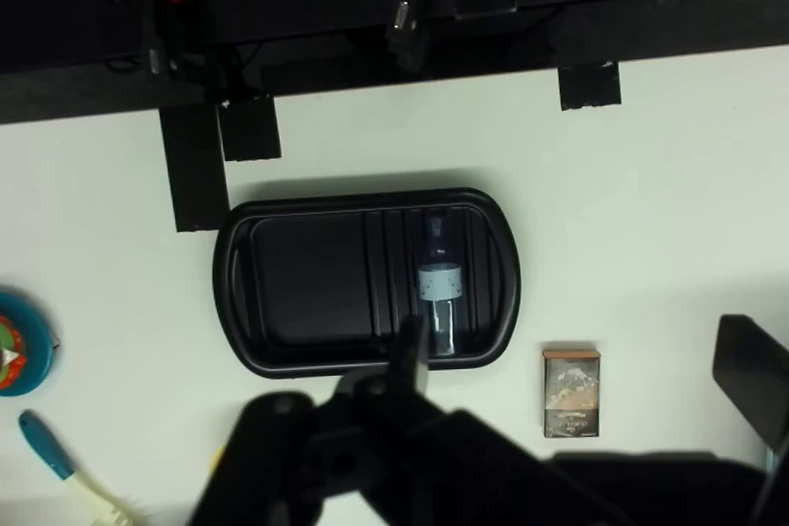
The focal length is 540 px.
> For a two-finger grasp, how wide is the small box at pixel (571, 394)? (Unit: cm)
4.9 centimeters
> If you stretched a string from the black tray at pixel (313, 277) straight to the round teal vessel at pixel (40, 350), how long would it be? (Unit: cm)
25.5 centimeters
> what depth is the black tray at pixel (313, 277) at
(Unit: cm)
47.6 centimeters
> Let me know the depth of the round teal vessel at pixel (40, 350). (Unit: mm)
481 millimeters
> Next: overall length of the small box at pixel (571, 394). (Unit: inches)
3.2 inches
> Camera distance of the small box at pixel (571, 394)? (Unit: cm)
47.3 centimeters
